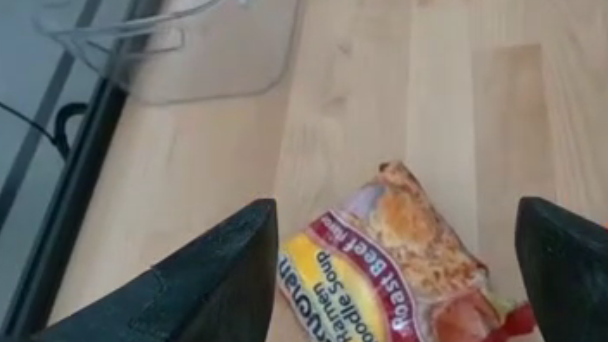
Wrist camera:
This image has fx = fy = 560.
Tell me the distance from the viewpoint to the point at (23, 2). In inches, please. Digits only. 92.4
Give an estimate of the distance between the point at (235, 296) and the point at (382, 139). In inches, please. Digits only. 12.5
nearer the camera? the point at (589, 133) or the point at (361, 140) point at (589, 133)
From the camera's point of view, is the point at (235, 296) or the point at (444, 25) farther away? point at (444, 25)
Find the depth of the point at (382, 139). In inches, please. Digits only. 15.3
